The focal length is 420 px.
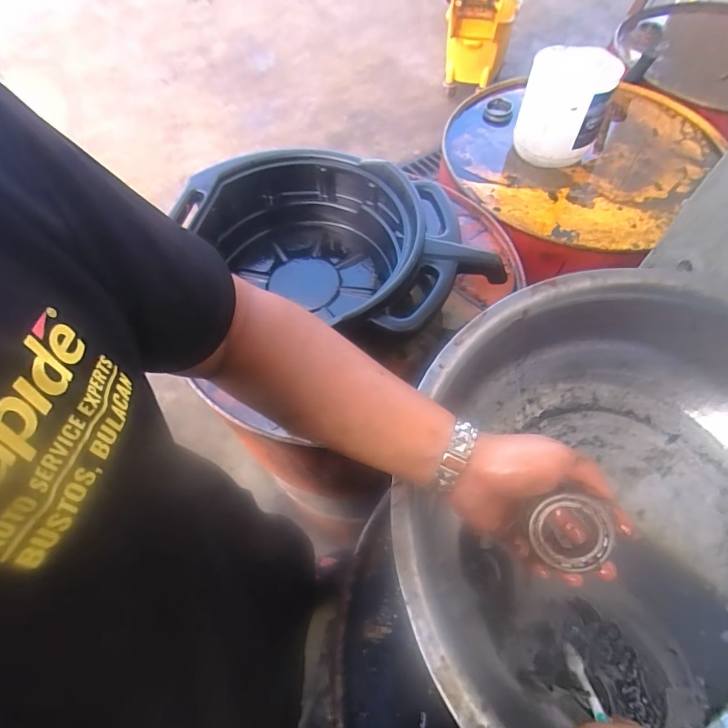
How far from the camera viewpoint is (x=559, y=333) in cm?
52.9

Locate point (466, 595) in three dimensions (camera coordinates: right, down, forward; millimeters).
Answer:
(113, 255, 469)

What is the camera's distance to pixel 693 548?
1.610ft

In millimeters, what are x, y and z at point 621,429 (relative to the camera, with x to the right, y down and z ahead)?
(330, 84, 543)

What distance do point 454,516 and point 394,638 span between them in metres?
0.147

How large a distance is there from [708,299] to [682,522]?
262mm

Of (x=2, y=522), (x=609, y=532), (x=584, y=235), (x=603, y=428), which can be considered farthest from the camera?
(x=584, y=235)

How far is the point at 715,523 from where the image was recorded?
1.634 ft

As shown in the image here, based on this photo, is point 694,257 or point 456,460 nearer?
point 456,460

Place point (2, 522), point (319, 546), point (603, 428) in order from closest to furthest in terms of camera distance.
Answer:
1. point (2, 522)
2. point (603, 428)
3. point (319, 546)

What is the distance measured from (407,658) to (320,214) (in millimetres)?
667

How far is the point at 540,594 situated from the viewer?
474 millimetres

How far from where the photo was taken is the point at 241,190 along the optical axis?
73.6 cm

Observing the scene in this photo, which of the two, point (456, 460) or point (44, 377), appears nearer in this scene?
point (44, 377)

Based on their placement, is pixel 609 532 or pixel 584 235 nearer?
pixel 609 532

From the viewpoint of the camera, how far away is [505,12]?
6.904 feet

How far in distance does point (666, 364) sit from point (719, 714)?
1.193 feet

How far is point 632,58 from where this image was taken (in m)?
1.024

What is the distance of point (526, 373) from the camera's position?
1.826 feet

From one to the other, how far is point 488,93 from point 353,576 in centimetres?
100.7

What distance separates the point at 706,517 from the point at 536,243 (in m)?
0.475

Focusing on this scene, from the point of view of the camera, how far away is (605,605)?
46.2cm

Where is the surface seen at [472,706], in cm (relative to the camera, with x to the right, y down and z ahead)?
(8.5, 26.8, 33.2)
